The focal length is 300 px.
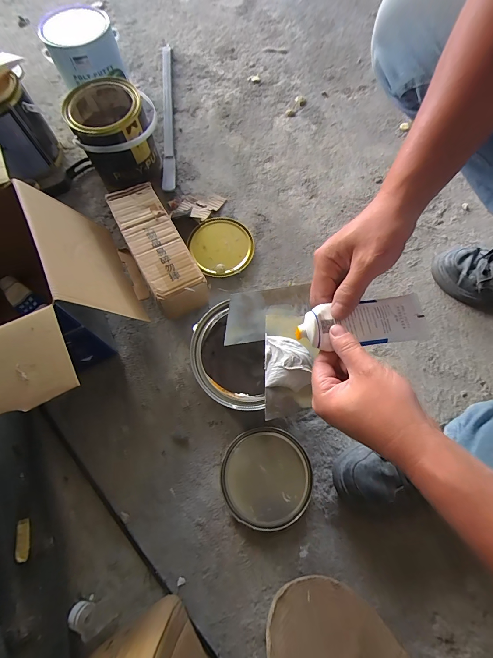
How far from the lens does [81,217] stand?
55.6cm

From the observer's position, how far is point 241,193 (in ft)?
2.325

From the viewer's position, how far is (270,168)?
0.733 metres

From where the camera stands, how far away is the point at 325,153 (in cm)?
74.8

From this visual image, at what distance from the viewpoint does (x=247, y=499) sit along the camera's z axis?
1.558 ft

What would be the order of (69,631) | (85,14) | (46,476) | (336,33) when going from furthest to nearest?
(336,33) → (85,14) → (46,476) → (69,631)

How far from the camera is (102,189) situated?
0.710 metres

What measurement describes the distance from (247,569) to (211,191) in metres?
0.751

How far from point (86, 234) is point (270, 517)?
0.582 metres

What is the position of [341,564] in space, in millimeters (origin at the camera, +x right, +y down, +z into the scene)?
(147, 363, 456)

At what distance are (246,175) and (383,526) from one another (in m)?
0.775

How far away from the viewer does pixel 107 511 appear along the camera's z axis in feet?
1.590

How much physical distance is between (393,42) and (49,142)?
29.07 inches

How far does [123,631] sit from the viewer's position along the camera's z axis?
1.318 feet

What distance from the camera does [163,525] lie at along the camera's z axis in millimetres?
472

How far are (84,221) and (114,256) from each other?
0.080 meters

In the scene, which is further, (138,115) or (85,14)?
(85,14)

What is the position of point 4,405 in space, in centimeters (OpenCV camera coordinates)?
(-27.0, 8.5, 32.9)

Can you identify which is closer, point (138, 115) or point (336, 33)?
point (138, 115)

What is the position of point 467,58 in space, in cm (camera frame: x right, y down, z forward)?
(18.7, -22.8, 24.9)

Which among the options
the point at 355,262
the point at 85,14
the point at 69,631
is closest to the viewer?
the point at 355,262

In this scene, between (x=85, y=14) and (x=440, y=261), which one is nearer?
(x=440, y=261)

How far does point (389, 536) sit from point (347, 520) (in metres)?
0.070
